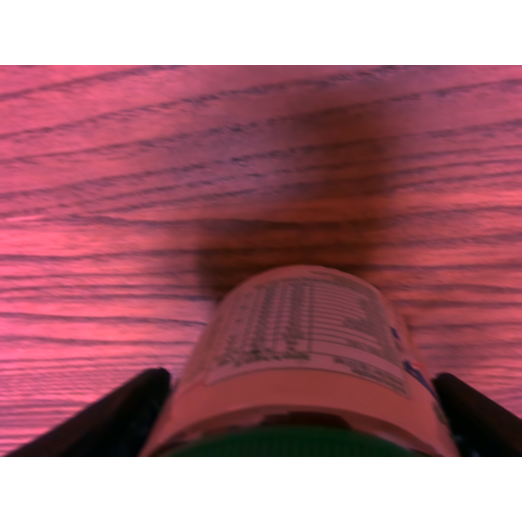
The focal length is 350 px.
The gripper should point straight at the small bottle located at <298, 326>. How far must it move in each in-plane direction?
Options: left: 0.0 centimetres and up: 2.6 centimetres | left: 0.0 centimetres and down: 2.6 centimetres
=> left: 0.0 centimetres and up: 2.6 centimetres
